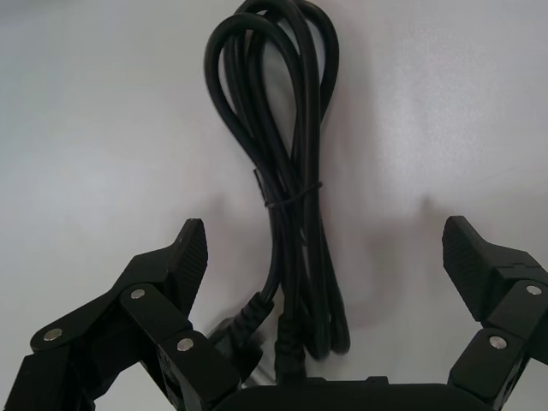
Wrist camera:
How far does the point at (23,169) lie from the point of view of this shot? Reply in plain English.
About 20cm.
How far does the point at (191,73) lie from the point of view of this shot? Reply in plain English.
About 19cm.
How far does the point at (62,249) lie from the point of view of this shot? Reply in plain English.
About 21cm.
